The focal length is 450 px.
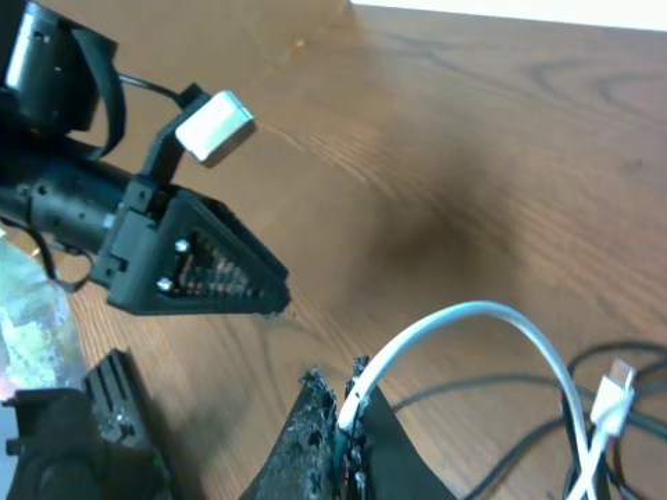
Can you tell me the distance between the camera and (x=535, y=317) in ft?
1.29

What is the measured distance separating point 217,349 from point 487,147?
399 millimetres

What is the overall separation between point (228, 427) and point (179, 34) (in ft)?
2.19

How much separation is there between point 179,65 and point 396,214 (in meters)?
0.53

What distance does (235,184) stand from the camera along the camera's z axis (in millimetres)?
728

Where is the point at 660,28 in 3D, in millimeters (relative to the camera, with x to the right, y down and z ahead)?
(377, -255, 519)

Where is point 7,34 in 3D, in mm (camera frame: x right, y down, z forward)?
(-166, -110, 224)

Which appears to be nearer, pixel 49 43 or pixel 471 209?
pixel 49 43

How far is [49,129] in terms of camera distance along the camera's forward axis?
24.8 centimetres

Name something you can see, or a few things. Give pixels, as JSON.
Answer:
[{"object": "thin white cord", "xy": [485, 307]}]

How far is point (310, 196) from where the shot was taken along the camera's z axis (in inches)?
24.59

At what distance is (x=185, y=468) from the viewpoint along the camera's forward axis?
0.46m

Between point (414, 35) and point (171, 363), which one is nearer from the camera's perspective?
point (171, 363)

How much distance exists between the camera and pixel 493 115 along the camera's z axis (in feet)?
1.83

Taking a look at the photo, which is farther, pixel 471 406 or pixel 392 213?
pixel 392 213

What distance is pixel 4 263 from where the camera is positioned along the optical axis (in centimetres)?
79.7

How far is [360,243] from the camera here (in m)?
0.53

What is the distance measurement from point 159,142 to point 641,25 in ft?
1.90
